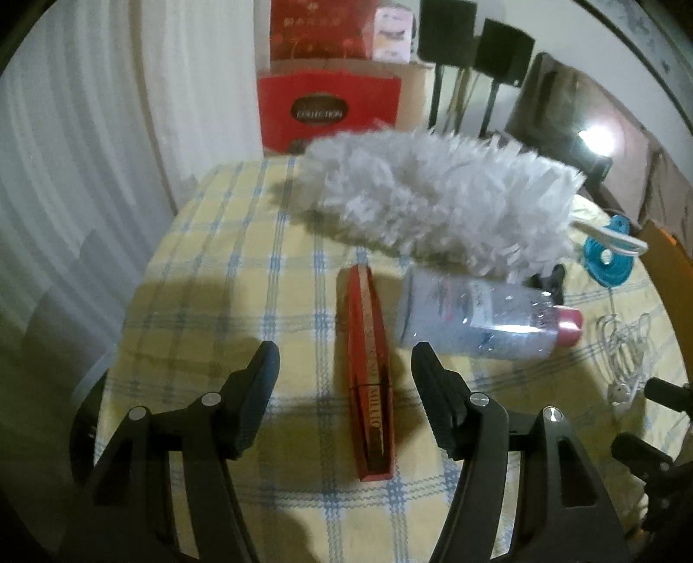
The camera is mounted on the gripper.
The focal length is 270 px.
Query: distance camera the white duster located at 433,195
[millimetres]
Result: Maybe 143 millimetres.
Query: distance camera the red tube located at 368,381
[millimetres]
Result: Maybe 113 millimetres.
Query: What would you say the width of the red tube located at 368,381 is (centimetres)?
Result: Maybe 1.9 centimetres.
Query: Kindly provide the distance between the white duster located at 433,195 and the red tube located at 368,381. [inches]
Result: About 4.2 inches.
